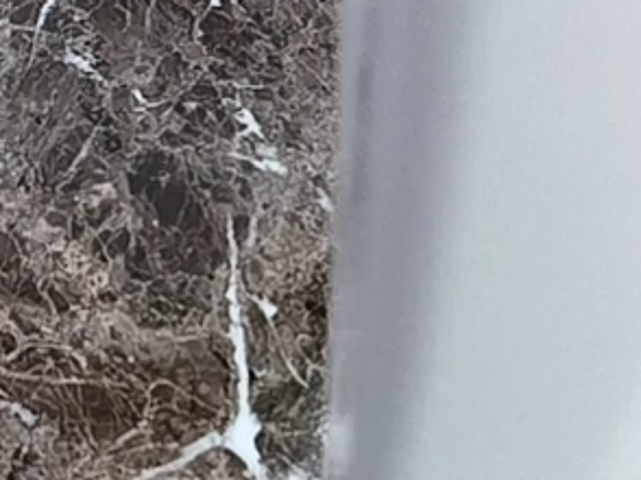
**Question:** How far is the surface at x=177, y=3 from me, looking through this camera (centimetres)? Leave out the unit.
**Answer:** 40.5

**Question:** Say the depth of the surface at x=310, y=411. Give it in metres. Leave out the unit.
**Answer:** 0.286

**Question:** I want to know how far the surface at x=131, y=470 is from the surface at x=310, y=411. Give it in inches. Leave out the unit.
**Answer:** 2.9

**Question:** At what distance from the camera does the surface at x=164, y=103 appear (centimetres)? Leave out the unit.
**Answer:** 35.6

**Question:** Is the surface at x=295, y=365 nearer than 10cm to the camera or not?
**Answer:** No

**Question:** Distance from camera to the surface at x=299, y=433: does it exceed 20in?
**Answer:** No

